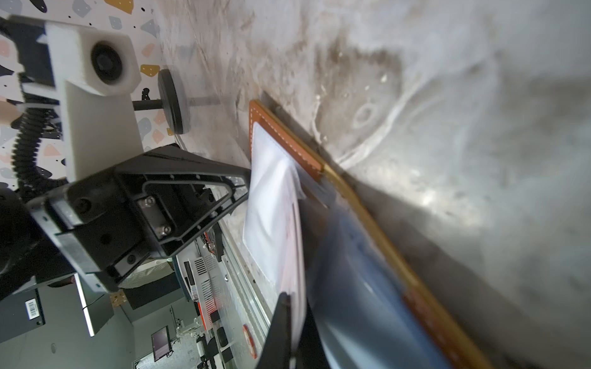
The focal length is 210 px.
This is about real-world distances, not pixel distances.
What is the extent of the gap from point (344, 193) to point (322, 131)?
0.075ft

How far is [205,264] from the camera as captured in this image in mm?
653

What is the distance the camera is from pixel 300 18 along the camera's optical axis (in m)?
0.074

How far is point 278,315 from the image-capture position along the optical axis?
0.255 feet

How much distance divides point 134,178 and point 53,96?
0.185 feet

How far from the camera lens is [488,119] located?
0.040 m

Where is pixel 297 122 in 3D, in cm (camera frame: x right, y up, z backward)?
(0.1, 2.5, -9.1)

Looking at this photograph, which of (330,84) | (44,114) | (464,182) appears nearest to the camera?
(464,182)

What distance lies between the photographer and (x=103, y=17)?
0.420 meters

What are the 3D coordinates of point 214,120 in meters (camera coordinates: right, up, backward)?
(-0.079, 0.058, -0.203)

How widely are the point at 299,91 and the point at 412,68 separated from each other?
45 mm

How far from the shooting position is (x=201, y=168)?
0.130 m

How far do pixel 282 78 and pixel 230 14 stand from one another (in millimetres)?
63

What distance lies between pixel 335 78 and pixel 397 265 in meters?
0.056

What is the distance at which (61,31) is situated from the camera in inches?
3.98

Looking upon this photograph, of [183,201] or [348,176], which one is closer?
[348,176]

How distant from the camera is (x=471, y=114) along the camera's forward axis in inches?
1.65

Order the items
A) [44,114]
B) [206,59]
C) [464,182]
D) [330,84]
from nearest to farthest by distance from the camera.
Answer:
[464,182]
[330,84]
[44,114]
[206,59]

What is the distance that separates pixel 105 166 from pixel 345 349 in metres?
0.174

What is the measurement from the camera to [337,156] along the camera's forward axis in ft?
0.248

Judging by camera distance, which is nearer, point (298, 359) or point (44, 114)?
point (298, 359)

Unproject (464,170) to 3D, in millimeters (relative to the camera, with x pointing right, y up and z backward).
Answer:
(36, 3, -45)
